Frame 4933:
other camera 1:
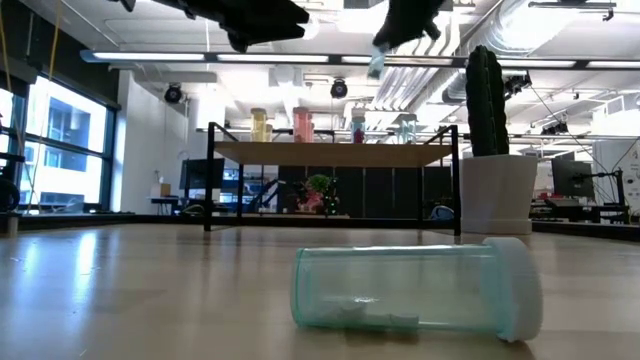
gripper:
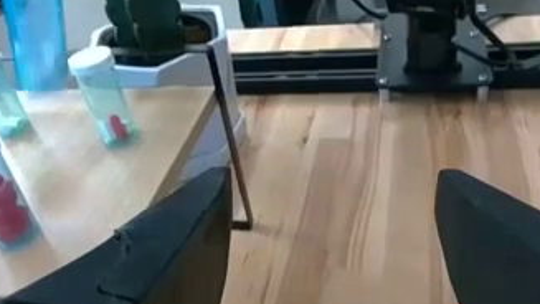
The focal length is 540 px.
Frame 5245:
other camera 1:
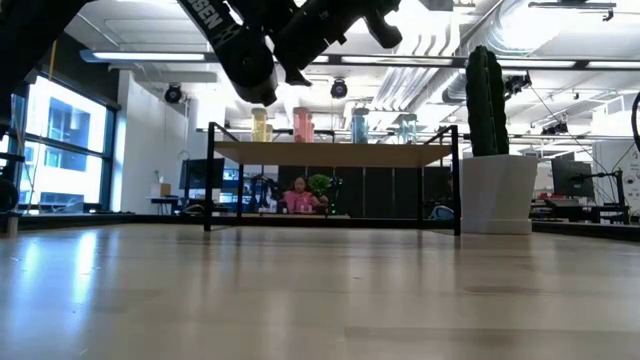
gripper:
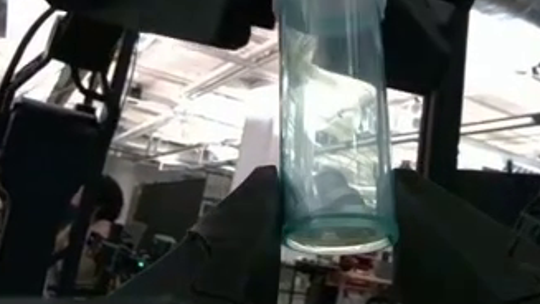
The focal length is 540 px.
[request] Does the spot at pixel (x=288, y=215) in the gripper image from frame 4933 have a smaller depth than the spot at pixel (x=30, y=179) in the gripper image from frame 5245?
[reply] No
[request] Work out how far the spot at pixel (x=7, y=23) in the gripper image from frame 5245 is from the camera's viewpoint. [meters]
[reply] Around 4.767 metres
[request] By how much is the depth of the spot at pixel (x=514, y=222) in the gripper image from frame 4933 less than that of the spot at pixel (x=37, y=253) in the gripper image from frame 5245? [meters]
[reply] 0.330 metres
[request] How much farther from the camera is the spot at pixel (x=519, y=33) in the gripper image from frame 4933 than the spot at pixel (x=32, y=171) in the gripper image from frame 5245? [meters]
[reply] 0.248 metres
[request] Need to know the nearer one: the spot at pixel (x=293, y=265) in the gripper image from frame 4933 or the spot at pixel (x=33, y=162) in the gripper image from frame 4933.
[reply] The spot at pixel (x=33, y=162) in the gripper image from frame 4933
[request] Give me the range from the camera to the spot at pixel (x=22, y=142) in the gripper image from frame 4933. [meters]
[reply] Around 0.372 metres
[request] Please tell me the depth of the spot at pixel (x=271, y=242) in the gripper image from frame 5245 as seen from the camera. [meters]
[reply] Around 0.079 metres
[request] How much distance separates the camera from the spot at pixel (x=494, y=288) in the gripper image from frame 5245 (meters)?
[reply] Around 0.063 metres
